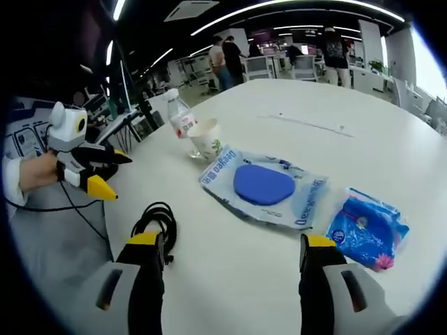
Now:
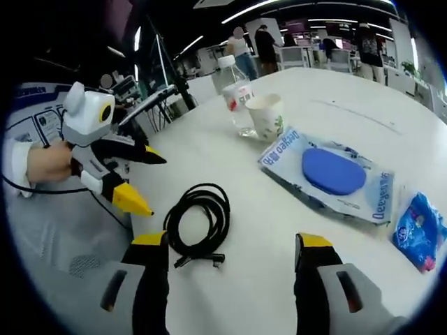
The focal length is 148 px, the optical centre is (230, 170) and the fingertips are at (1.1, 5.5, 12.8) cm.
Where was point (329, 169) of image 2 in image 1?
[257, 183]
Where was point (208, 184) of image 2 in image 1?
[159, 202]
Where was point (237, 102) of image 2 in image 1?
[181, 130]
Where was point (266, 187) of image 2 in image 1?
[204, 202]
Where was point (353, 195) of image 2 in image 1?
[278, 204]
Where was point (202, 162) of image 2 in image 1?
[157, 183]
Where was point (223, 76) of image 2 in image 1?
[170, 108]
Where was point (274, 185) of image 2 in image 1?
[210, 200]
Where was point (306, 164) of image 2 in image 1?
[238, 180]
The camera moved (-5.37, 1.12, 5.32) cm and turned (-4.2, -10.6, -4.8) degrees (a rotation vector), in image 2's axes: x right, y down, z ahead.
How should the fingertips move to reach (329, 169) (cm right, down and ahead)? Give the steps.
In image 1: (257, 183)
Lens distortion: too large to triangulate
Estimated depth ≈ 17.7 cm
Right of the camera ≈ 14.1 cm
Down from the camera ≈ -0.1 cm
Offset = (right, down, depth) − fingertips = (14.1, -0.1, 17.7) − (1.1, 5.5, 12.8) = (13.0, -5.6, 4.9) cm
If I closed now, would that point be between the fingertips? no
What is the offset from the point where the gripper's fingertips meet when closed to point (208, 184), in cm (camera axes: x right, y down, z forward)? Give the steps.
In image 1: (159, 202)
Lens distortion: too large to triangulate
Estimated depth ≈ 21.2 cm
Right of the camera = (x − centre x) × depth ÷ focal length = (208 − 230) × 21.2 ÷ 148 = -3.2 cm
Down from the camera = (y − centre y) × depth ÷ focal length = (184 − 170) × 21.2 ÷ 148 = 2.0 cm
Offset = (right, down, depth) − fingertips = (-3.2, 2.0, 21.2) − (1.1, 5.5, 12.8) = (-4.3, -3.5, 8.4) cm
If I closed now, would that point be between the fingertips? no
